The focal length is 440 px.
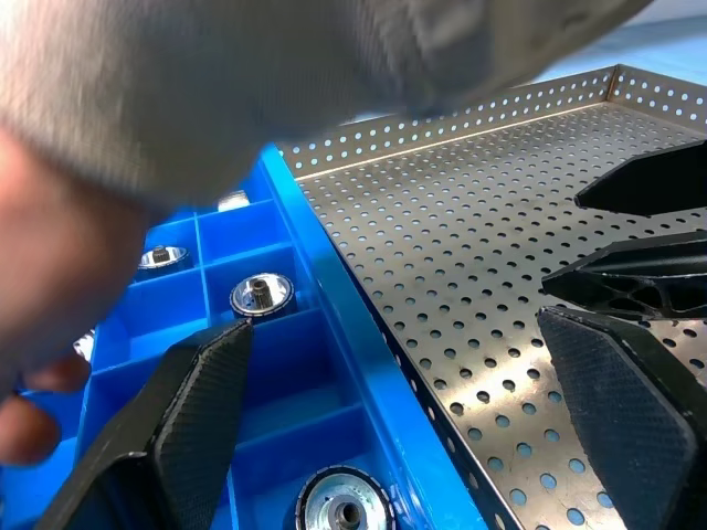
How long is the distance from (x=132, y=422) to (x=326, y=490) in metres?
0.108

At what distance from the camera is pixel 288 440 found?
0.539 ft

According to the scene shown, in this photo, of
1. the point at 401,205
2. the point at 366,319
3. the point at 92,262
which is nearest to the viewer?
the point at 92,262

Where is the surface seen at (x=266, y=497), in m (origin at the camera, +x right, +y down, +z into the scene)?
(-0.036, 0.092, 0.174)

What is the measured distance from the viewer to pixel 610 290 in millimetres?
151

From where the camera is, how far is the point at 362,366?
6.10 inches

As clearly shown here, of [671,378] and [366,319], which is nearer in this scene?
[671,378]

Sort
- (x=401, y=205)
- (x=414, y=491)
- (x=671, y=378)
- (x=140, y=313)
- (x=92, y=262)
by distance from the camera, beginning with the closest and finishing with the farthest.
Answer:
(x=671, y=378) < (x=92, y=262) < (x=414, y=491) < (x=140, y=313) < (x=401, y=205)

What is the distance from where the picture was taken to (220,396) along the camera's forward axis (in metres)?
0.082

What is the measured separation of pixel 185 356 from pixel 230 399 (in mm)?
16

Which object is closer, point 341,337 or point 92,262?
point 92,262

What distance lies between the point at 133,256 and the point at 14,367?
3.7cm

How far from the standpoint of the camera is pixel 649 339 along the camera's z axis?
3.00 inches

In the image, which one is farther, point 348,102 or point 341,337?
point 341,337

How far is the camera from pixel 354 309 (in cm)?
17.9

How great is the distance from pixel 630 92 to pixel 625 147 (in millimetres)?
115

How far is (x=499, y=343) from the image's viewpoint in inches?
9.35

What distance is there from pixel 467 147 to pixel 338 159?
0.413 feet

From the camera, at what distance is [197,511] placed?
7.1 cm

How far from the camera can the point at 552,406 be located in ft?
0.675

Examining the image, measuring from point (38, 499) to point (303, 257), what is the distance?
151mm

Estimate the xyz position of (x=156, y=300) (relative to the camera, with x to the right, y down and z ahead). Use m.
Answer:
(-0.111, 0.019, 0.242)

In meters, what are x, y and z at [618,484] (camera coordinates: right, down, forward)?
(0.046, 0.038, 0.076)
